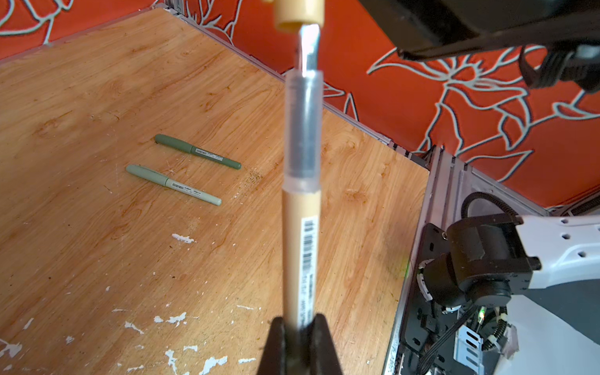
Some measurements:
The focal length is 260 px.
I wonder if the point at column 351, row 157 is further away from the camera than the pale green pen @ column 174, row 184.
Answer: yep
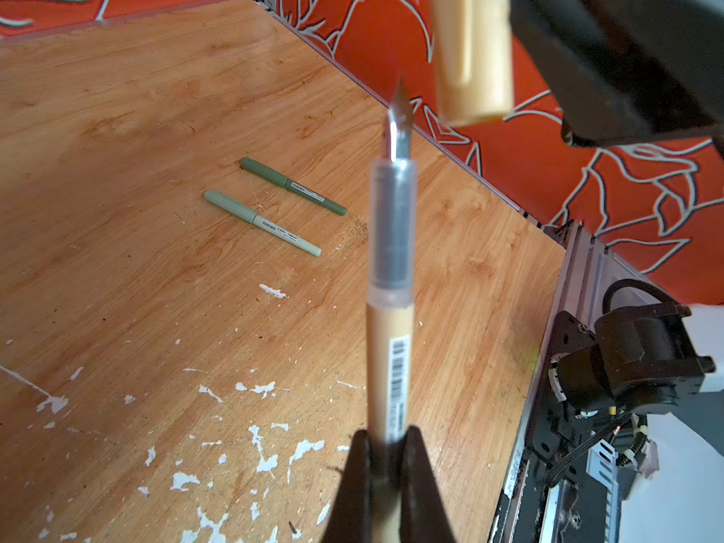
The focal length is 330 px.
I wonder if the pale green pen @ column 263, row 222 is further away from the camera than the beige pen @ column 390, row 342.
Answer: yep
